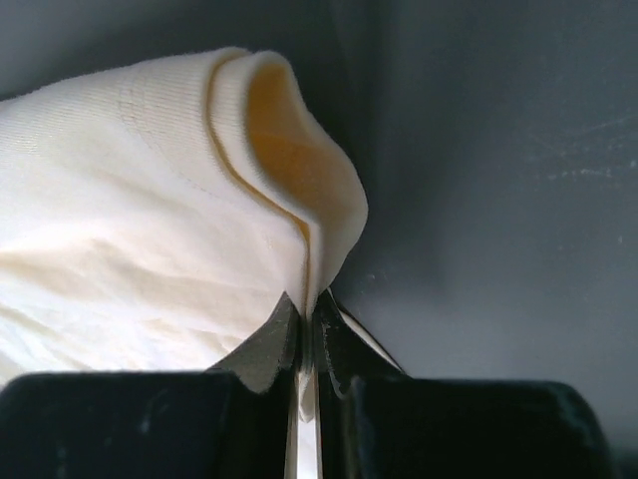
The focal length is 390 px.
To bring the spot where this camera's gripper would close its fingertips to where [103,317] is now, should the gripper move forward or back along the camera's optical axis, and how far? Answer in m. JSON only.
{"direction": "forward", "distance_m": 0.069}

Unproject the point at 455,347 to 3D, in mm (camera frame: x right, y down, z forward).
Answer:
(50, 38, 143)

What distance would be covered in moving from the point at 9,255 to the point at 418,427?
9.62 inches

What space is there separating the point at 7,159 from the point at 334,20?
126mm

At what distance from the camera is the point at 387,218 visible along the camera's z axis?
4.44 inches

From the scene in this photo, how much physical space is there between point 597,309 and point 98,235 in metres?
0.18

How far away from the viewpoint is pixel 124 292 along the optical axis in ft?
0.60

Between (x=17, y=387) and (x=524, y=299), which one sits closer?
(x=17, y=387)

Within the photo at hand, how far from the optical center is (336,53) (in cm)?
8.6

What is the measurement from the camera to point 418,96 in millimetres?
86

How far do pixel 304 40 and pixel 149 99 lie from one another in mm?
40

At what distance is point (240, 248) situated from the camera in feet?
0.45

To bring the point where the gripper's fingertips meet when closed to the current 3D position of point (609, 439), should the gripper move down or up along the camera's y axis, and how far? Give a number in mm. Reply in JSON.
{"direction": "down", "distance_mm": 57}

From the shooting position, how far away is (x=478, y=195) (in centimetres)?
9.8

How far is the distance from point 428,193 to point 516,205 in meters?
0.02

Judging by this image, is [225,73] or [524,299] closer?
[225,73]

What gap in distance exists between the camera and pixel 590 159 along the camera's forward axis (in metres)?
0.08

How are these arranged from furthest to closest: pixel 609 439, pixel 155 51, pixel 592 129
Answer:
1. pixel 609 439
2. pixel 155 51
3. pixel 592 129

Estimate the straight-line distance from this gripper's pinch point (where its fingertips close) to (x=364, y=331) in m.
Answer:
0.03

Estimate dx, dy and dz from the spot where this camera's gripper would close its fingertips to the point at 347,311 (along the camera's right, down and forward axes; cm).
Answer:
(1.5, 0.6, 0.1)

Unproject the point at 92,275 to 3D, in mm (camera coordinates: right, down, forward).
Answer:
(-110, 16, 188)

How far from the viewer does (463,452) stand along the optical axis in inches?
1.17

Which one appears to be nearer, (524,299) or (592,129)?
(592,129)

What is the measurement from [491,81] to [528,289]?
0.209 ft

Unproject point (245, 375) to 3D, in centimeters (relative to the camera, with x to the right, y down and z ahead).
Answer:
(-1.3, 2.4, 7.1)

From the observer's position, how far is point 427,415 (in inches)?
1.24

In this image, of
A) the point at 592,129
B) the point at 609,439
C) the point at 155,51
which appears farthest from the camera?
the point at 609,439
